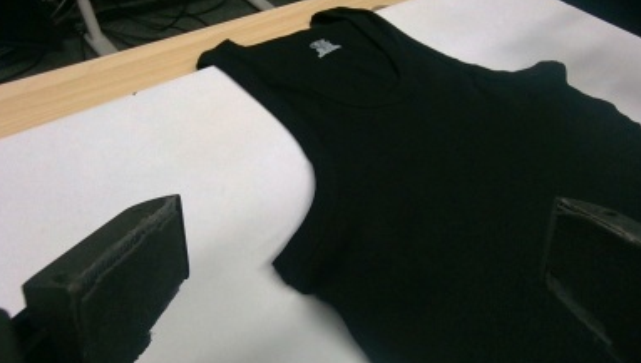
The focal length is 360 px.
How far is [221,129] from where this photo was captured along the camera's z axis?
29.2 centimetres

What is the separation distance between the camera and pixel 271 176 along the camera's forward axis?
0.268 metres

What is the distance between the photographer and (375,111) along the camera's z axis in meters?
0.324

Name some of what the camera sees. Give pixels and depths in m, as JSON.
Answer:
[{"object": "white neck label", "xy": [320, 47], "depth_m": 0.380}]

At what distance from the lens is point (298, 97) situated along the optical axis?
1.058ft

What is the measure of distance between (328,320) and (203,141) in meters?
0.163

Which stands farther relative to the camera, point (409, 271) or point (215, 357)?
point (409, 271)

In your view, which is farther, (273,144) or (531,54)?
(531,54)

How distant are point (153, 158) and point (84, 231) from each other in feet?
0.220

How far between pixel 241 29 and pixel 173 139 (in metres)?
0.210

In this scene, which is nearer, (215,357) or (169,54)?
(215,357)

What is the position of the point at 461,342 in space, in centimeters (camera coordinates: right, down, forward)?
(8.0, 9.2, 20.3)

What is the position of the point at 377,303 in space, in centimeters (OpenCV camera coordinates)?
(3.4, 7.2, 21.1)

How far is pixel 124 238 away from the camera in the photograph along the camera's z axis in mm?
69

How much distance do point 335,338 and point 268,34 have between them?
0.353 metres

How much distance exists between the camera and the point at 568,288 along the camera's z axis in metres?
0.079

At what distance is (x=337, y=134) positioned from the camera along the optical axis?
298 mm

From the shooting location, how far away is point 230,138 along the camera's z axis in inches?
11.32
